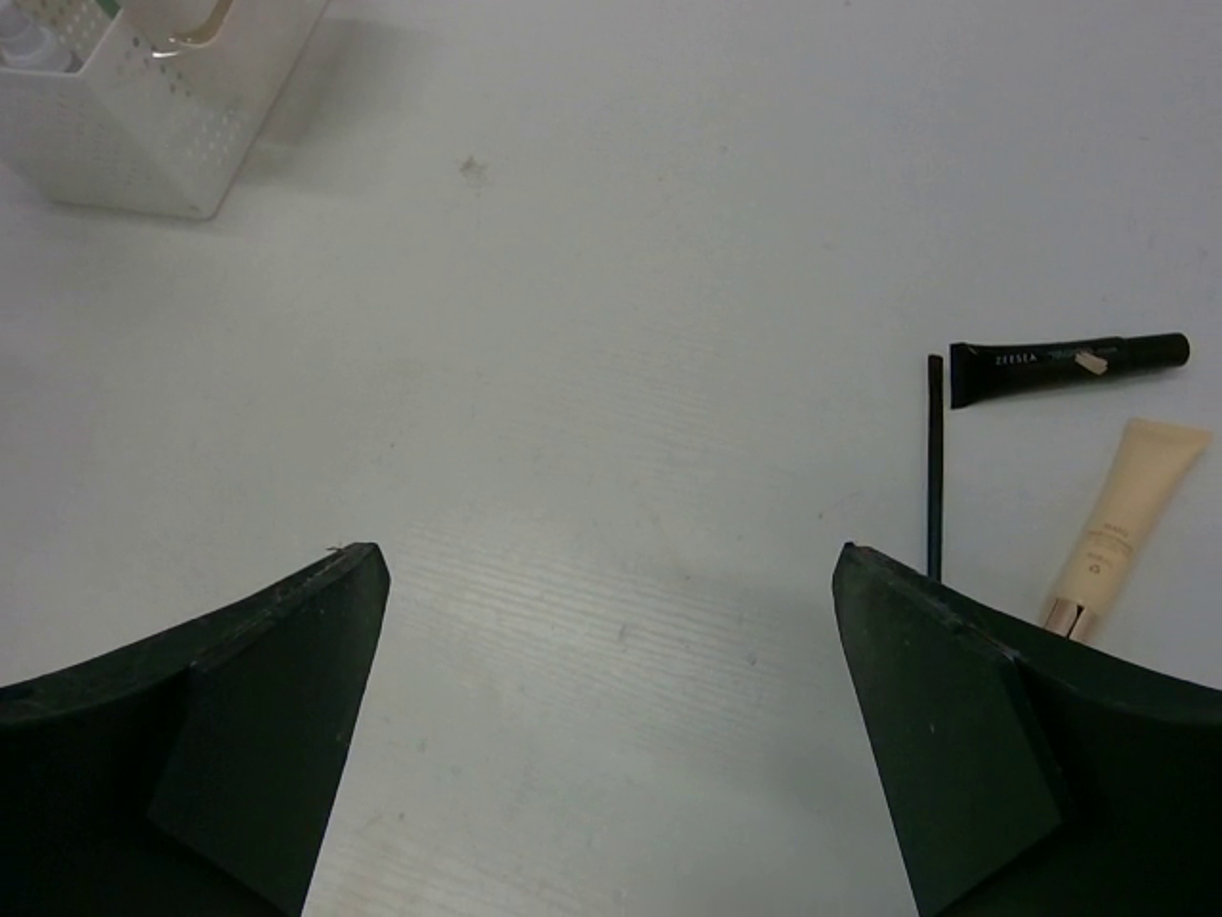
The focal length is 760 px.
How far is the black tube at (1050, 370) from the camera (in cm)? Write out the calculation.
Real span ~ 9.6 cm
Edges: (951, 375), (1180, 365)
Span in the image = sqrt((1180 - 951)**2 + (375 - 365)**2) = 229 px
Distance = focal length * real span / span in the image = 760 * 9.6 / 229 = 31.9 cm
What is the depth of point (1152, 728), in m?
0.060
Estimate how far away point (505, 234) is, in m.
0.400
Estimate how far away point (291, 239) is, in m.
0.418
